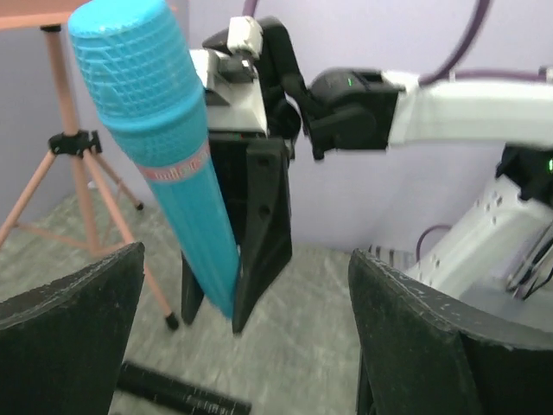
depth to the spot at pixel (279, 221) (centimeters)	26.0
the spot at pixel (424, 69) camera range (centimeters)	63.6
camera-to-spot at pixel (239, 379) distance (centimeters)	54.3
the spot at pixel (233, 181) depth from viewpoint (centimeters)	26.3
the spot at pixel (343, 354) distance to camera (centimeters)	60.3
